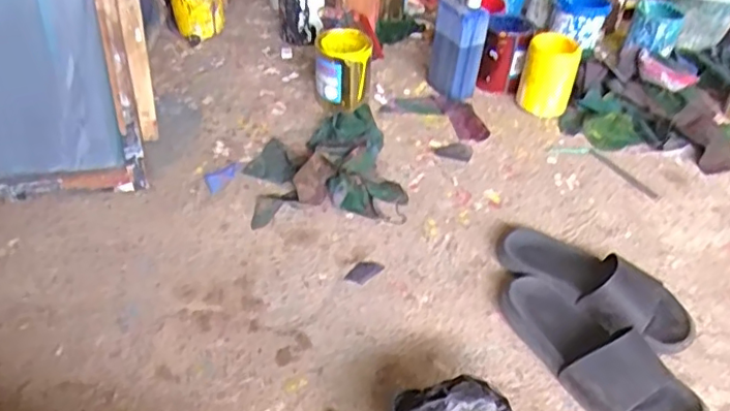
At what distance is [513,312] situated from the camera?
0.852 m

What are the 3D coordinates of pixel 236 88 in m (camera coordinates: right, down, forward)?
(-0.255, -0.232, 1.236)

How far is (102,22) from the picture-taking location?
3.033 ft

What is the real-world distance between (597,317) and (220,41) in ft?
3.189

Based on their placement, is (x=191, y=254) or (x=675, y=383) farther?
(x=191, y=254)

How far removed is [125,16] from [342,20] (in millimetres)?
384

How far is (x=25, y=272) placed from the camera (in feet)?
2.856

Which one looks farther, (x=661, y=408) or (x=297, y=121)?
(x=297, y=121)

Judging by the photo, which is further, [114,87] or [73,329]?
[114,87]

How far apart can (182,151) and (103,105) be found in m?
0.160

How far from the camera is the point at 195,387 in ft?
2.519

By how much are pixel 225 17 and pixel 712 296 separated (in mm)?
1139

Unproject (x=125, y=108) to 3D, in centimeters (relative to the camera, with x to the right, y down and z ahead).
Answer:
(-36.6, -14.8, 95.5)

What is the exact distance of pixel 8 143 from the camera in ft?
3.352

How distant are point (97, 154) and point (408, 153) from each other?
52.6 cm

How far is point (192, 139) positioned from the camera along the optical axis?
44.54 inches

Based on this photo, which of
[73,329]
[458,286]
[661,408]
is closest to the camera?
[661,408]

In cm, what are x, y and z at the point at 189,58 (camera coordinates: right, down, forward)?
(-37.5, -31.5, 133.6)

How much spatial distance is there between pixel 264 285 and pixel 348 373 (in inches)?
7.50

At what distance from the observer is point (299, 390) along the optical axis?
0.770m

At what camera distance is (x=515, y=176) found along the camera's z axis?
1085 millimetres

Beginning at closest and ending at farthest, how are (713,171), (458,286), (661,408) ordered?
(661,408)
(458,286)
(713,171)

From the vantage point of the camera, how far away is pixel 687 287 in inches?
35.82
